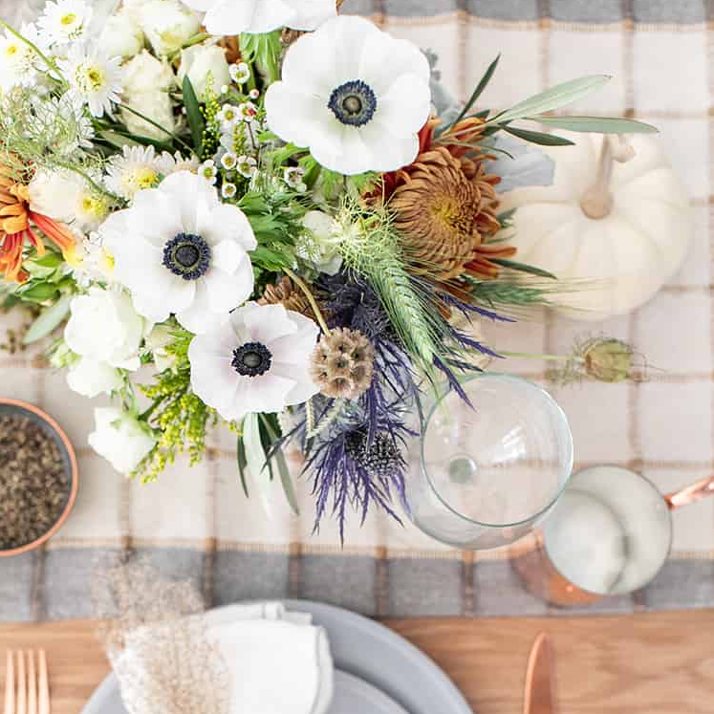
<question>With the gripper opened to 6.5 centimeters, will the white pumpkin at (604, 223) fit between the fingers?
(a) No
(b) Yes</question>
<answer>a</answer>
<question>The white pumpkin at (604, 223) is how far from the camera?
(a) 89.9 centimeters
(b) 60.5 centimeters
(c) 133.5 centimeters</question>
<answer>a</answer>
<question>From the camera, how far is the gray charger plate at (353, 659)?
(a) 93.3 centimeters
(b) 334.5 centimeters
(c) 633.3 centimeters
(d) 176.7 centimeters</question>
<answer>a</answer>
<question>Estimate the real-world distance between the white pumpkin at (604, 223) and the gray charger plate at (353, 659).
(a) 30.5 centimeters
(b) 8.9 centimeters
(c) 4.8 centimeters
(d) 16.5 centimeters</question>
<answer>a</answer>
